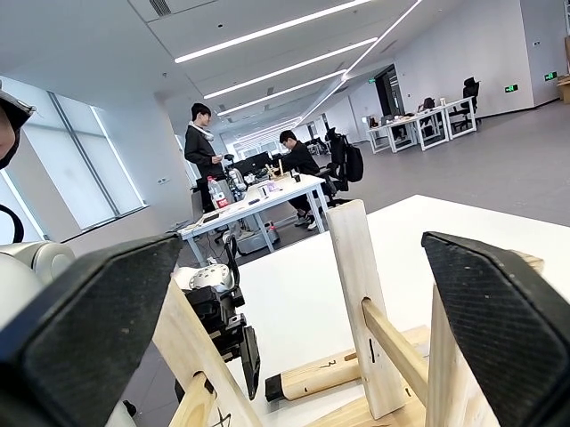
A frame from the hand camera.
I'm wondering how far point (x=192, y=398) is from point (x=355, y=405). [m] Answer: I get 0.179 meters.
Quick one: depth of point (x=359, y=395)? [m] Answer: 0.332 meters, roughly.
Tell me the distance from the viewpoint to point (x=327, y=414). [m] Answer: 0.326 meters from the camera.
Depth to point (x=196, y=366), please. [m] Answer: Its depth is about 0.229 meters.
